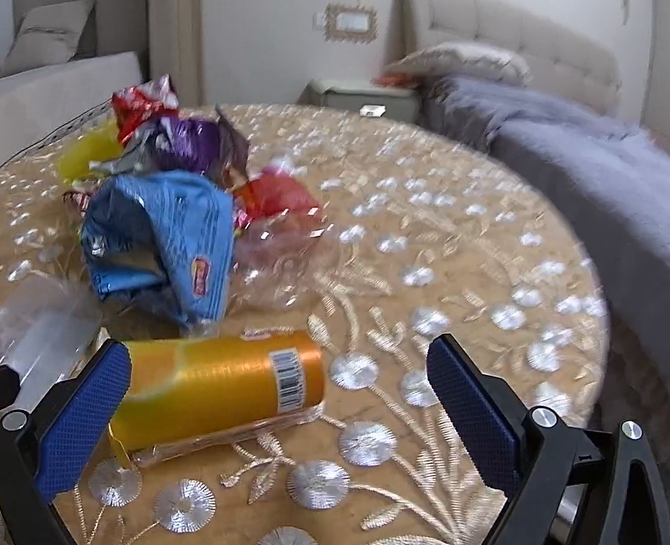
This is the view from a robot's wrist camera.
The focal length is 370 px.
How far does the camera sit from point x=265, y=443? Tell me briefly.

Roughly 14.7 centimetres from the viewpoint.

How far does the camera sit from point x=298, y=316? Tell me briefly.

Roughly 21.7 centimetres from the viewpoint.

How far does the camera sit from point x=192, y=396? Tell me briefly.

Roughly 11.9 centimetres from the viewpoint.

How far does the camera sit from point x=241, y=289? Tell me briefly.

Roughly 22.8 centimetres from the viewpoint.

